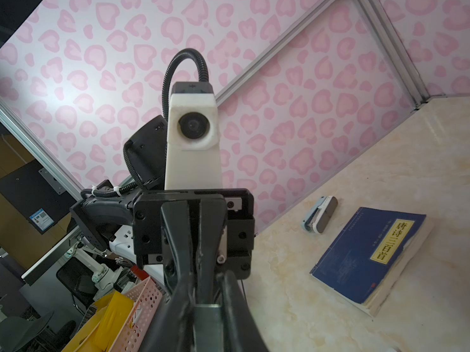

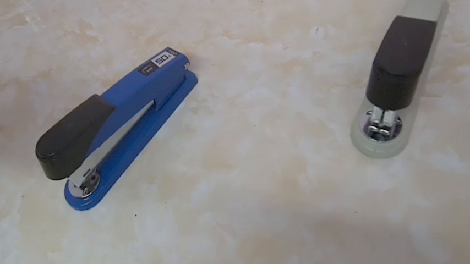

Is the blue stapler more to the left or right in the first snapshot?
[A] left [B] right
B
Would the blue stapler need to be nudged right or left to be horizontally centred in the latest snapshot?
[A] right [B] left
A
